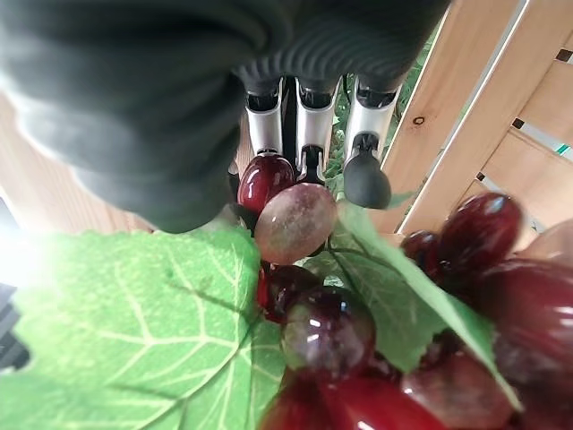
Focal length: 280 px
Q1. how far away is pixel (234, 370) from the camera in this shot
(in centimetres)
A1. The camera is 10.1 cm from pixel (234, 370).

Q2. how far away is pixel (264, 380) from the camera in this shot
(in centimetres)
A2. The camera is 9.9 cm from pixel (264, 380).

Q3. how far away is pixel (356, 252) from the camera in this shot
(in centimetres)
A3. The camera is 10.0 cm from pixel (356, 252).

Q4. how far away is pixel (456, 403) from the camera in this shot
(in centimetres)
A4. The camera is 7.0 cm from pixel (456, 403).

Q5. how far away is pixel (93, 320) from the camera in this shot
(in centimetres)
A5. The camera is 10.9 cm from pixel (93, 320).

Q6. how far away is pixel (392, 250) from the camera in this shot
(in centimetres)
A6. The camera is 9.3 cm from pixel (392, 250).

